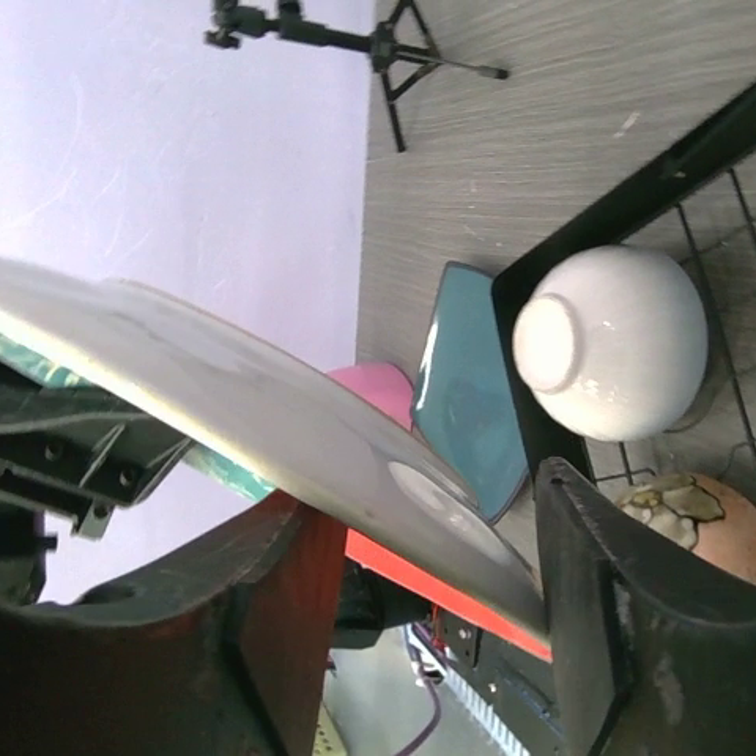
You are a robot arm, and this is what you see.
Relative to the gripper, the white bowl seen at 610,339 is on the right.
The remaining forward travel before the fingers are even with the white bowl seen at 610,339 is 157mm.
The plate seen at 230,389 lies roughly 47mm from the fingertips.
